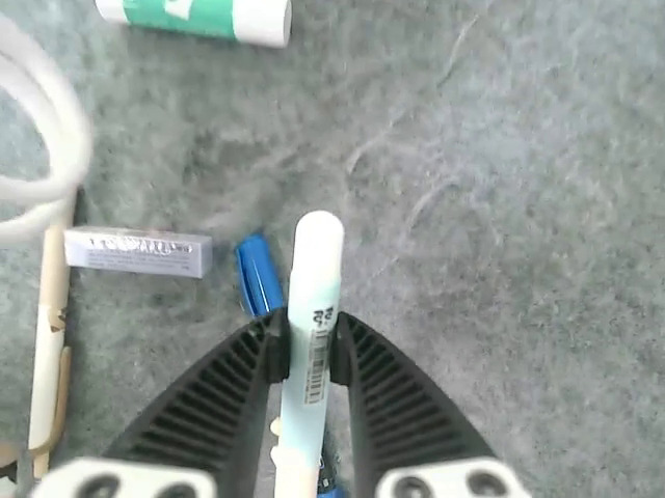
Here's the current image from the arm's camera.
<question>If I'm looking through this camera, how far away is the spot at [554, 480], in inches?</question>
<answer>Approximately 8.4 in</answer>
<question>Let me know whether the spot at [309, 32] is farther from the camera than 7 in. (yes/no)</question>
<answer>Yes</answer>
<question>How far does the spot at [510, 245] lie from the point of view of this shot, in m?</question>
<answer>Approximately 0.223 m</answer>
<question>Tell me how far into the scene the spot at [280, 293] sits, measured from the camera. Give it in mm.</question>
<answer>Approximately 218 mm</answer>
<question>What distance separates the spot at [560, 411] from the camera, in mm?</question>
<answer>Approximately 214 mm</answer>
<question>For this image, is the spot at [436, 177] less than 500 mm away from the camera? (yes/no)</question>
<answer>Yes</answer>
